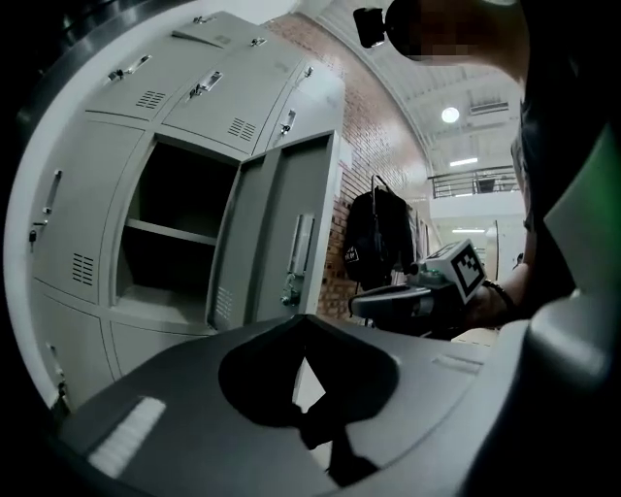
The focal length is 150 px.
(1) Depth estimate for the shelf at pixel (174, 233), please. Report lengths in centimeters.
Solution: 24.6
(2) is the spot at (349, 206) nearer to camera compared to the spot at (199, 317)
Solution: No
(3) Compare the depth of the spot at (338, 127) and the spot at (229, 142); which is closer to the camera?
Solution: spot at (229, 142)
